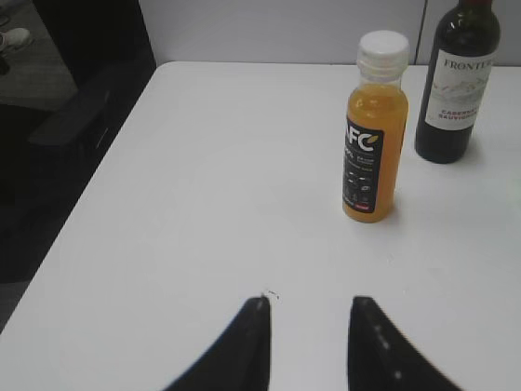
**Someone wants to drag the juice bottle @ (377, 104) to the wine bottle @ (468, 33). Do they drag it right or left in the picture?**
right

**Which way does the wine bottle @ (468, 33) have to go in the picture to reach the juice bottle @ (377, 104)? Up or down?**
down

